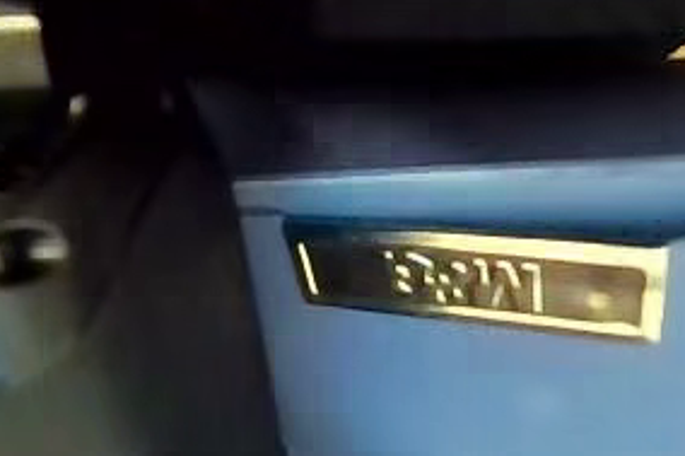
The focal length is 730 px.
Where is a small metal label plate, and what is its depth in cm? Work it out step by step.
Pixel: (584, 288)
Edges: (294, 262), (664, 297)
Size in the image = √((664 − 294)² + (297 − 262)²) = 372 px
True size ≈ 3.4 cm
Depth = focal length × true size / size in the image = 730 × 3.4 / 372 = 6.7 cm
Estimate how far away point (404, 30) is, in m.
0.061
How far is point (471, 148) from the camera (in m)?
0.065
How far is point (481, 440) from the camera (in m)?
0.077
